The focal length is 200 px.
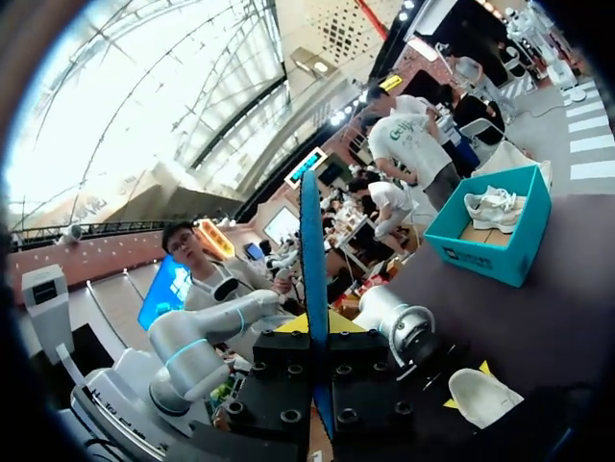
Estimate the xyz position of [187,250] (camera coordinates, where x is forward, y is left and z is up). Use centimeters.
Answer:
(81.1, 63.6, -6.7)

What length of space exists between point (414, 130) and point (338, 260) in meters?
1.880

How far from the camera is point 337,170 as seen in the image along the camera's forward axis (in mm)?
7336

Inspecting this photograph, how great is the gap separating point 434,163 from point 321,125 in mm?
6934

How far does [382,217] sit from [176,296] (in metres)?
2.290

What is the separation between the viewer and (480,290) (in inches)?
16.11

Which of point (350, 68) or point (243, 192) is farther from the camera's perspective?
point (243, 192)

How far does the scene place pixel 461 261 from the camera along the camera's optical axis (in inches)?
19.98

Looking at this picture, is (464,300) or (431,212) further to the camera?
(431,212)

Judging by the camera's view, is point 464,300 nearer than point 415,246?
Yes

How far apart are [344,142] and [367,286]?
6.561 metres

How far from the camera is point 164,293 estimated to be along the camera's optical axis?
3.768 feet

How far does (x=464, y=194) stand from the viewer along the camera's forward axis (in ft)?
2.060

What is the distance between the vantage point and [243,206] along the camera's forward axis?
7697 millimetres

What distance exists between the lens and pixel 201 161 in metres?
5.085

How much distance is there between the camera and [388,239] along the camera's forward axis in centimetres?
240.4

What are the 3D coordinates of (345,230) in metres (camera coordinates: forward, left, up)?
(2.727, -0.322, 0.084)

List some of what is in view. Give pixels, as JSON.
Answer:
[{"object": "insole", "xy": [309, 241]}]
